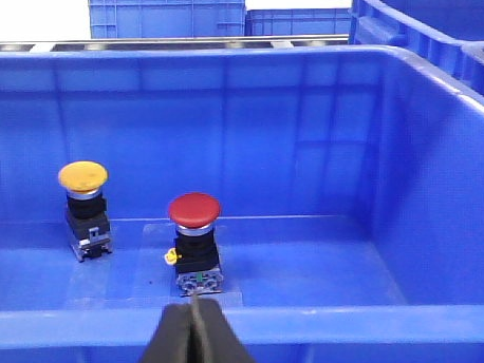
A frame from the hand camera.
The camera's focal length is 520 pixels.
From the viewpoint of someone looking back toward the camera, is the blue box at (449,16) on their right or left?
Left.

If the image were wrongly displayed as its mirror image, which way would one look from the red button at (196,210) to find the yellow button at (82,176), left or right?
Right.

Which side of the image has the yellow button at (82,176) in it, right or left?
Left.

